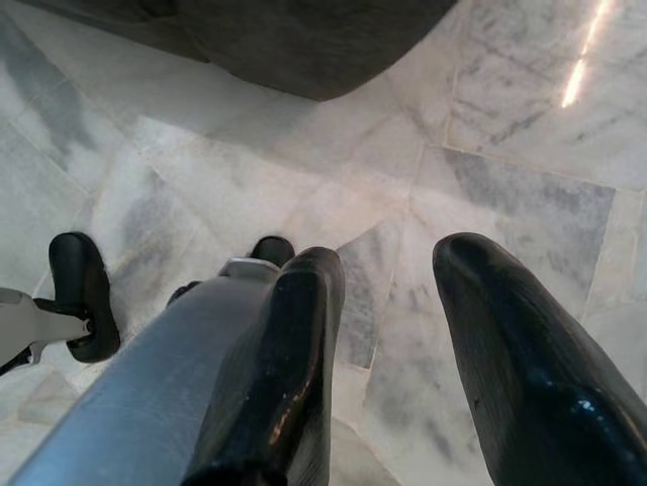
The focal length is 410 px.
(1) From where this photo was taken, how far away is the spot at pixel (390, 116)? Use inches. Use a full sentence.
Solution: The camera sees the spot at pixel (390, 116) at a depth of 24.3 in.
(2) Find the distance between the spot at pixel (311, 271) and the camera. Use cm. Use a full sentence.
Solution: The distance between the lens and the spot at pixel (311, 271) is 7.7 cm.
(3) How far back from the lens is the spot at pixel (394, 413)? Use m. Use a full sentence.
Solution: The distance from the camera to the spot at pixel (394, 413) is 0.646 m.
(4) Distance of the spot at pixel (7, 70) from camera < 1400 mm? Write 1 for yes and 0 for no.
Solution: 1
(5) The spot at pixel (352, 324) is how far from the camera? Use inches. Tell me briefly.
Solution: The spot at pixel (352, 324) sits 25.0 in from the camera.
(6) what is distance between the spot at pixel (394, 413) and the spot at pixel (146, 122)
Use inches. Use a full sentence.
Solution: The real-world distance between the spot at pixel (394, 413) and the spot at pixel (146, 122) is approximately 23.2 in.
